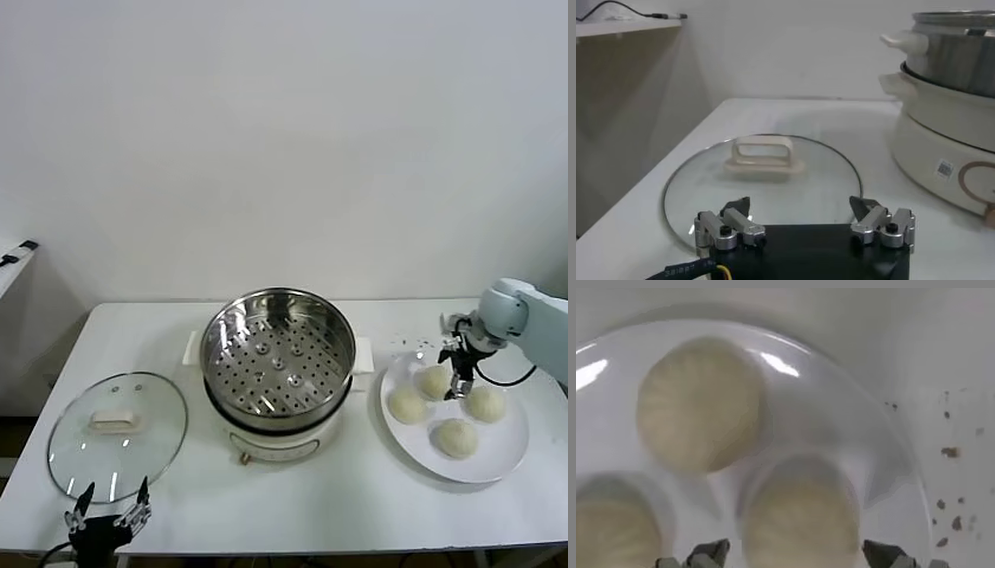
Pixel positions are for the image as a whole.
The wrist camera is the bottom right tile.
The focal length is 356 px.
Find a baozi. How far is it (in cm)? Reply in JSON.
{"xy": [702, 403], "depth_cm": 21.9}
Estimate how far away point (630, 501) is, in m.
0.237
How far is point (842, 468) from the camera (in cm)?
25.0
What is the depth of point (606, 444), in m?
0.233
